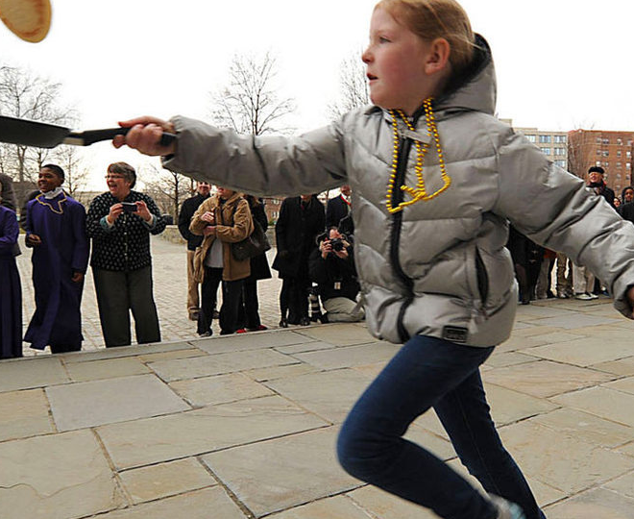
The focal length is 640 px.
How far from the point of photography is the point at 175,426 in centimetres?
367

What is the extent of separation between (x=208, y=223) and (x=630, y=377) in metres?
4.36

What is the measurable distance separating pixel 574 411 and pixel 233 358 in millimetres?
2838

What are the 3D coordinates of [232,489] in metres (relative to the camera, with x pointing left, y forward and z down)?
(0.37, 2.78, 1.00)

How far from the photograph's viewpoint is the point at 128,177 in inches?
237

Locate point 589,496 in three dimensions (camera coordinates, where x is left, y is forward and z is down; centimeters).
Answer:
(-115, 266, 100)

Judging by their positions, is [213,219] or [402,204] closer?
[402,204]

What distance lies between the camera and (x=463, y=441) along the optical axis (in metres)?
1.80

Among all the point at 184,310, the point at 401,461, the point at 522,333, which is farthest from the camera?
the point at 184,310

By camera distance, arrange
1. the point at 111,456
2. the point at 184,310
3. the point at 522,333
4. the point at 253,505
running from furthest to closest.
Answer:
the point at 184,310, the point at 522,333, the point at 111,456, the point at 253,505

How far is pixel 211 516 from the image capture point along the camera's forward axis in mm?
2528

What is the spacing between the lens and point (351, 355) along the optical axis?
223 inches

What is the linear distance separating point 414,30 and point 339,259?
6.09 m

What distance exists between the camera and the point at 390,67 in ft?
5.35

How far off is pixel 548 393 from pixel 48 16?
3635 millimetres

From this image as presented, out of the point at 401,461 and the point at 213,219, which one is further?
the point at 213,219

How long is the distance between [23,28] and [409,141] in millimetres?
1904

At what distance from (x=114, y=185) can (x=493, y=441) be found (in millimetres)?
4879

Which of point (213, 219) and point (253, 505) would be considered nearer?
point (253, 505)

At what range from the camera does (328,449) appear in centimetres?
325

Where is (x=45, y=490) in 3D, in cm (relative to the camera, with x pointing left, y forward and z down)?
(119, 280, 101)

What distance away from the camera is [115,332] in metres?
6.24

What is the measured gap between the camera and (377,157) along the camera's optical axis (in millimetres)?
1714
